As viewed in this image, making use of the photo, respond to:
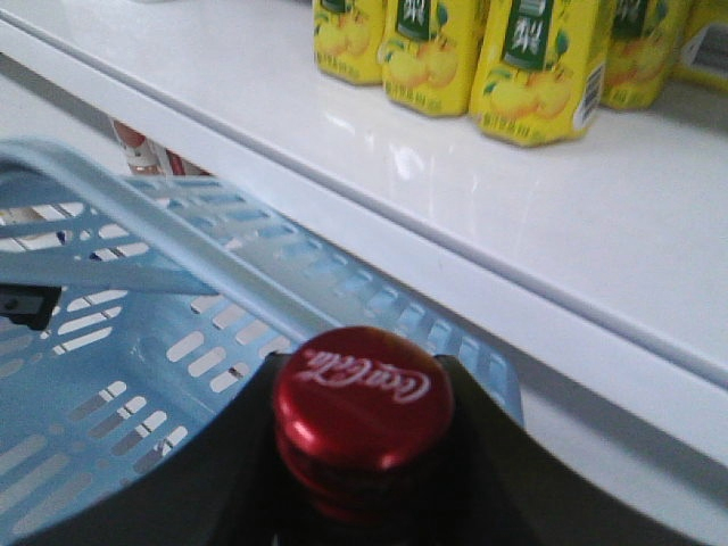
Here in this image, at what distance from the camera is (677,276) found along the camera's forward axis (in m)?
0.248

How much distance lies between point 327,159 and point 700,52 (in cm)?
24.1

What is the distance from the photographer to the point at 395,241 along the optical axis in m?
0.278

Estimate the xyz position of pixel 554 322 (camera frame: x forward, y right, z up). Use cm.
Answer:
(23.9, 8.0, -2.9)

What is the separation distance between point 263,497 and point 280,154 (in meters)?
0.272

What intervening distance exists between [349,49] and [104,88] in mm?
193

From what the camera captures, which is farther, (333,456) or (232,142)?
(232,142)

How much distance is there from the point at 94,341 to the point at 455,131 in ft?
0.944

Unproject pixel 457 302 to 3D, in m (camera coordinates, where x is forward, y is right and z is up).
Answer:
(0.267, 0.043, -0.023)

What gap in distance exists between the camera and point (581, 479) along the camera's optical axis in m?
0.073

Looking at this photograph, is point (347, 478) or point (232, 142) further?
point (232, 142)

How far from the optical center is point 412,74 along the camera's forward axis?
1.060ft

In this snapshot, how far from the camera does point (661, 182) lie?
11.80 inches

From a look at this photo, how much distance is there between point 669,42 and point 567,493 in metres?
0.322

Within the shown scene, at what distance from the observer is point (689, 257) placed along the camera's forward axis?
258 millimetres

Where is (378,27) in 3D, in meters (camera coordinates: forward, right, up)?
(0.332, 0.006, 0.134)

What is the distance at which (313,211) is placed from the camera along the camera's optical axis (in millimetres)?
308

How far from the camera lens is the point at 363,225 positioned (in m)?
0.288

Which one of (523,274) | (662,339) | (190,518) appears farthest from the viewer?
(523,274)

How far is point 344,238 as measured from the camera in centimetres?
30.1

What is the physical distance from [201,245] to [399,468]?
0.133 meters

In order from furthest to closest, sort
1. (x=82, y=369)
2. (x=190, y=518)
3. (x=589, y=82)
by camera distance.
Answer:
1. (x=82, y=369)
2. (x=589, y=82)
3. (x=190, y=518)

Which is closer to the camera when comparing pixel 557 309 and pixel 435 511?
pixel 435 511
